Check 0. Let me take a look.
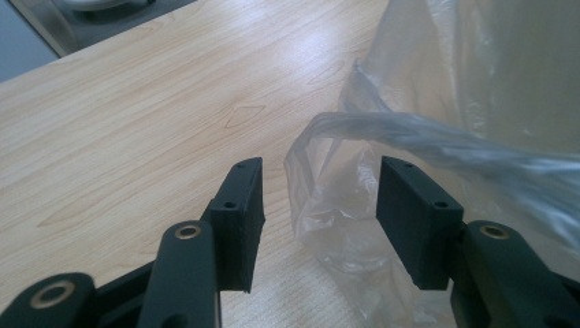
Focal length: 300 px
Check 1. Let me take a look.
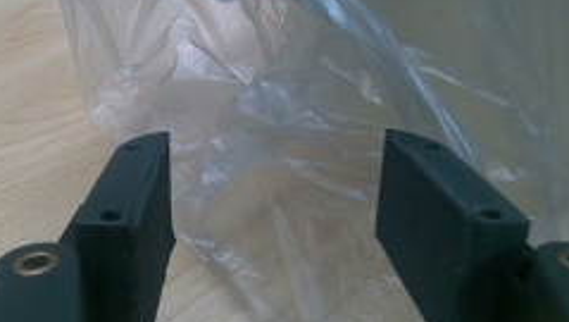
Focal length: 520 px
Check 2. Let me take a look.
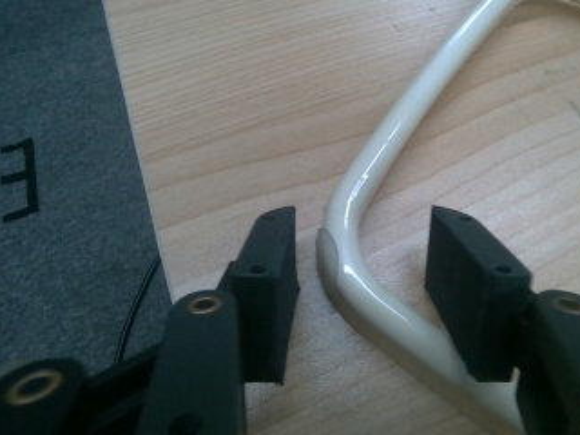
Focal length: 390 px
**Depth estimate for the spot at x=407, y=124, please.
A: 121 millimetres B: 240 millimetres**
A: 121 millimetres

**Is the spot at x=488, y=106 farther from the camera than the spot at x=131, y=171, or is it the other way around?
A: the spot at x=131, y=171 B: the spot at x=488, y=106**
A: the spot at x=131, y=171

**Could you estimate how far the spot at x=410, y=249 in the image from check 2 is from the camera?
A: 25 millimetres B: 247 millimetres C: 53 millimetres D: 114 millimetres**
D: 114 millimetres

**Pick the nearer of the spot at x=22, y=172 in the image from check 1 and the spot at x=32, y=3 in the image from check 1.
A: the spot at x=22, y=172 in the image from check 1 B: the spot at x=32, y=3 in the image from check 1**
A: the spot at x=22, y=172 in the image from check 1

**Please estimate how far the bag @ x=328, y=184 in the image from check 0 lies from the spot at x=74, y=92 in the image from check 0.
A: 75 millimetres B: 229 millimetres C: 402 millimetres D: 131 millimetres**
B: 229 millimetres

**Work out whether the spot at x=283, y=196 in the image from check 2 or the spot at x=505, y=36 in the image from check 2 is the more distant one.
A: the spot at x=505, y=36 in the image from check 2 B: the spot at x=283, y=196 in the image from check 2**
A: the spot at x=505, y=36 in the image from check 2

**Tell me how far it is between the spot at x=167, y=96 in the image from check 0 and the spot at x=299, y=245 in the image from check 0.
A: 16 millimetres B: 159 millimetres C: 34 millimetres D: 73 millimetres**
B: 159 millimetres

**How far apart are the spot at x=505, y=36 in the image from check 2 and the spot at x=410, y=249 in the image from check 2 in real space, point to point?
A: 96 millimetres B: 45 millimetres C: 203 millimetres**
A: 96 millimetres

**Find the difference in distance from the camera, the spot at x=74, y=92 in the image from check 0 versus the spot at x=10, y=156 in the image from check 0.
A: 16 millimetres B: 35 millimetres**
B: 35 millimetres

